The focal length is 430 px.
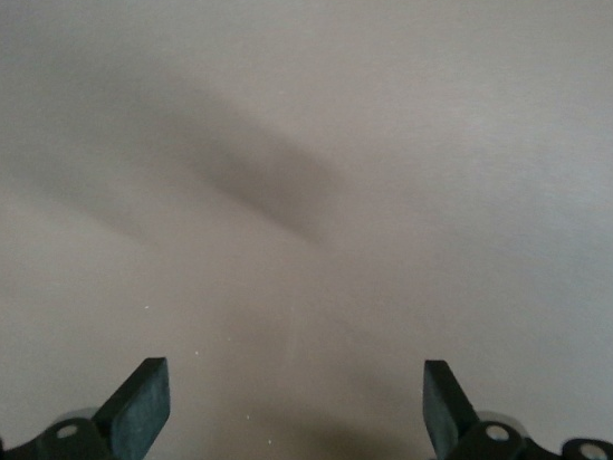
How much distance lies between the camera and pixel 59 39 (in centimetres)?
21.0

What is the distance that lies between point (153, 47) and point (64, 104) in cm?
5.6

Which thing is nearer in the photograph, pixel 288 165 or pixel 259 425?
pixel 288 165

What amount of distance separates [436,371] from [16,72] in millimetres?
237

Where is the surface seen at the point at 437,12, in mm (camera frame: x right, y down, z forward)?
(61, -102, 198)

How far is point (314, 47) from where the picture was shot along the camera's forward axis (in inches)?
8.11

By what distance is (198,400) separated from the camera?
0.952 feet

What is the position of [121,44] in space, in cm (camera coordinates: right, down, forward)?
(-9.0, -9.0, 21.0)

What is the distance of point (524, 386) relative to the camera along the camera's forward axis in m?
0.277

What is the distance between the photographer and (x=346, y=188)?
0.761 ft

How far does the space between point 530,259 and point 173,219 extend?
8.02 inches

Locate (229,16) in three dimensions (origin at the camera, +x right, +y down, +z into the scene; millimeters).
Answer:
(-36, -101, 203)

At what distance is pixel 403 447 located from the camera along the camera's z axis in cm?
30.0

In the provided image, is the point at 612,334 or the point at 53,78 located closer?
the point at 53,78

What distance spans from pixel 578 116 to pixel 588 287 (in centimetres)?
10.2

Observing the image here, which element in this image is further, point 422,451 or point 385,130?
point 422,451

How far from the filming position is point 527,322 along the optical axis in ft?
0.848

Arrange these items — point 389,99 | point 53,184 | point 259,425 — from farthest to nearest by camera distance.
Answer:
1. point 259,425
2. point 53,184
3. point 389,99

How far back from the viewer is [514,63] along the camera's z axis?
0.670ft

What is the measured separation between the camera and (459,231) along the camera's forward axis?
23.8 centimetres

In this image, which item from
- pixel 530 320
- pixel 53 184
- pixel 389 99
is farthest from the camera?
pixel 530 320

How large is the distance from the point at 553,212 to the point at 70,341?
29.7cm

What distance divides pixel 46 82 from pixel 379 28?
0.167m
